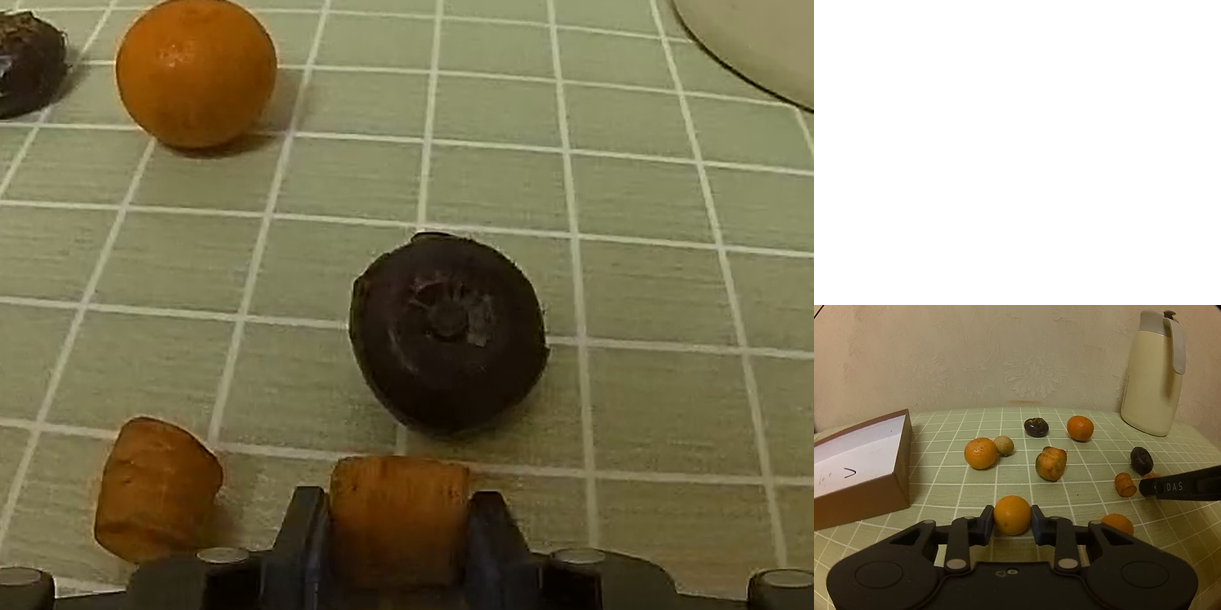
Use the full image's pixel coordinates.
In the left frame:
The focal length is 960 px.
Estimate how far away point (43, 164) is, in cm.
25.6
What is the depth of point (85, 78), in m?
0.286
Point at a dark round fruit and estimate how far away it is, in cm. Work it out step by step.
Location: (447, 328)
Endpoints: (393, 249), (503, 416)
Size in pixels = sqrt((503 - 393)^2 + (416 - 249)^2) = 200 px
Physical size: about 4.0 cm
Depth = focal length * physical size / size in pixels = 960 * 4.0 / 200 = 19.2 cm
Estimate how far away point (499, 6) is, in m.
0.318
